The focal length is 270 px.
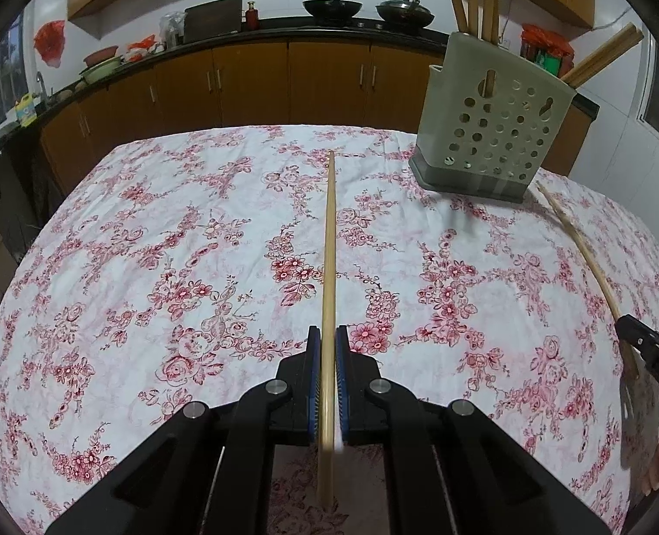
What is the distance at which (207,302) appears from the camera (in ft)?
0.468

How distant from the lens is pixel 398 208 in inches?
8.04

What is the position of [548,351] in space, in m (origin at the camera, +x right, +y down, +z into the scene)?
(0.145, 0.056, 0.126)

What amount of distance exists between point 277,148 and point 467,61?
0.204 meters

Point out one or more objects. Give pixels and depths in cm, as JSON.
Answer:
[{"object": "long wooden chopstick", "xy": [330, 246], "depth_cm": 16.2}, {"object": "pale green perforated utensil holder", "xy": [491, 120], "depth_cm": 16.6}]

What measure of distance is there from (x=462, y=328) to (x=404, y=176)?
156mm

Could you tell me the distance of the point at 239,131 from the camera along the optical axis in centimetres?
29.5

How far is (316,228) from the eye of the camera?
0.607 ft

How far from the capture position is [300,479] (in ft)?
0.292

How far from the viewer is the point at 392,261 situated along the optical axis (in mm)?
169

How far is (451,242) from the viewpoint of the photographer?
184mm

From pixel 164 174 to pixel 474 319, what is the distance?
0.999ft

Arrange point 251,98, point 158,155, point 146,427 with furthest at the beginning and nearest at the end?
point 251,98 → point 158,155 → point 146,427

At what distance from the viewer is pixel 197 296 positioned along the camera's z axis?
144 millimetres

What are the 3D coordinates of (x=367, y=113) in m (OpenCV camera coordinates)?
(0.195, -0.792, 1.203)

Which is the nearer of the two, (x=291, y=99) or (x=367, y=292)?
(x=367, y=292)

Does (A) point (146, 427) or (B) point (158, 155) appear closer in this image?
(A) point (146, 427)

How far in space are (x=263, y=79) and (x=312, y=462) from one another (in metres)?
1.434
